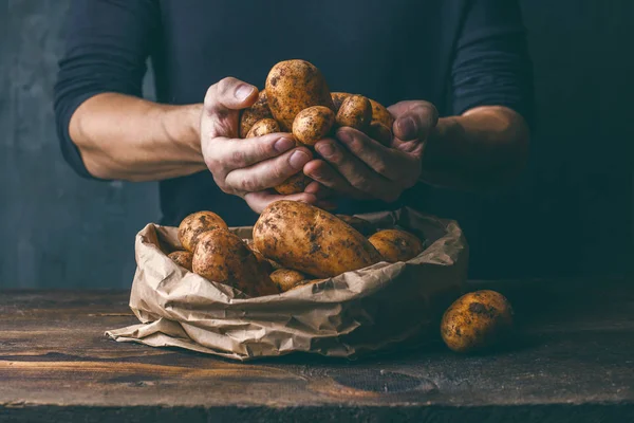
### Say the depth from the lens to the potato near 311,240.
42.9 in.

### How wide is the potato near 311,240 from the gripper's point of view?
2.5 in.

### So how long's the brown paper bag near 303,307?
13.4 in.

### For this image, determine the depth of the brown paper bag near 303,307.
40.1 in.

